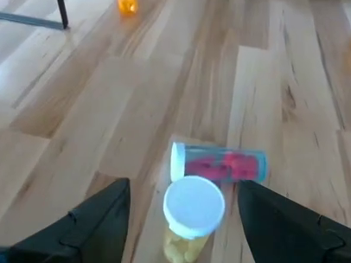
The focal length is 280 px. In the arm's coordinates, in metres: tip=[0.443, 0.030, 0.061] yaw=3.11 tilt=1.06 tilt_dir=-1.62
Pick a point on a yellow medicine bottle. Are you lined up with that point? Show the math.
Yellow medicine bottle: at (189, 219)
Where the gripper would land if it went straight down: (187, 208)
Gap right in the picture ~ 0.001 m
Gap up in the picture ~ -0.005 m
Picture right, in the arm's axes = (cos(yaw), sin(yaw)) = (cos(3.11), sin(3.11)) = (-1.000, 0.032)
Picture up, in the arm's axes = (-sin(yaw), cos(yaw)) = (-0.032, -1.000)
Move = gap right * picture right + gap up * picture up = 0.001 * (-1.000, 0.032) + (-0.005) * (-0.032, -1.000) = (-0.001, 0.005) m
New position = tip + move = (0.443, 0.030) + (-0.001, 0.005) = (0.442, 0.035) m
Distance to move = sqrt((-0.001)**2 + 0.005**2) = 0.005 m
Lined up (within 0.02 m)? 0.005 < 0.02, so yes
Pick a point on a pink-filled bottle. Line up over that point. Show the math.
Pink-filled bottle: at (221, 164)
Where the gripper would land if it went straight down: (187, 208)
Gap right in the picture ~ 0.029 m
Gap up in the picture ~ 0.055 m
Picture right, in the arm's axes = (cos(yaw), sin(yaw)) = (cos(3.11), sin(3.11)) = (-1.000, 0.032)
Picture up, in the arm's axes = (-sin(yaw), cos(yaw)) = (-0.032, -1.000)
Move = gap right * picture right + gap up * picture up = 0.029 * (-1.000, 0.032) + 0.055 * (-0.032, -1.000) = (-0.031, -0.054) m
New position = tip + move = (0.443, 0.030) + (-0.031, -0.054) = (0.412, -0.024) m
Distance to move = sqrt((-0.031)**2 + (-0.054)**2) = 0.062 m
Lined up before the move (within 0.02 m)? 0.062 >= 0.02, so no
